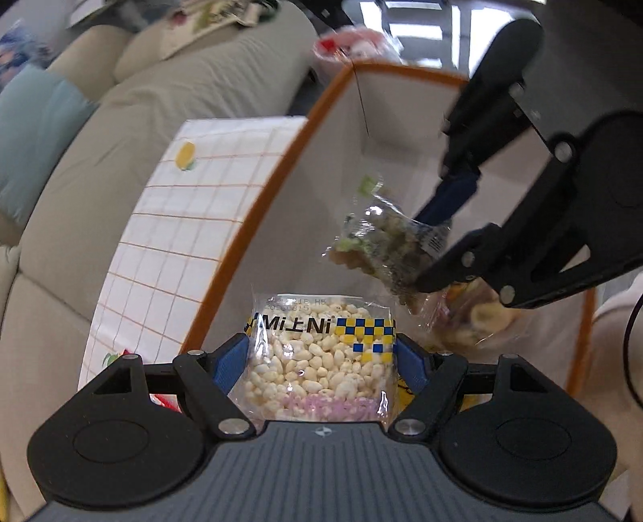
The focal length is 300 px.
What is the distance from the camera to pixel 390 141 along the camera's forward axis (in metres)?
0.29

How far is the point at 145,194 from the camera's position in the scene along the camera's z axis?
1.263 ft

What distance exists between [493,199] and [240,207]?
0.27 metres

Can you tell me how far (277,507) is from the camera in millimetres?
38

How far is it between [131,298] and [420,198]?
0.35 metres

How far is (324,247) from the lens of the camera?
274mm

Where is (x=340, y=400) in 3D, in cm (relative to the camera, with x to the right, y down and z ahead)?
(0.7, 5.1, 10.7)

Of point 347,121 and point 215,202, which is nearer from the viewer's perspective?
point 347,121

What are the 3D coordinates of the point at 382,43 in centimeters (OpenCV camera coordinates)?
(16.5, -62.6, 64.7)

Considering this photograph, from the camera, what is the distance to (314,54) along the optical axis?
27.24 inches

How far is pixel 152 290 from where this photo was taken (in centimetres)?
31.3

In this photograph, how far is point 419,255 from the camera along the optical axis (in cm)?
15.4

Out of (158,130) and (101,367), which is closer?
(101,367)

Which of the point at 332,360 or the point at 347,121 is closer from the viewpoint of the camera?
the point at 332,360

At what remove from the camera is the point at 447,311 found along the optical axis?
18.5 cm

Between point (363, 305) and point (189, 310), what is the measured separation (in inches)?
8.69

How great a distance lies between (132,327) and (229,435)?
326 mm
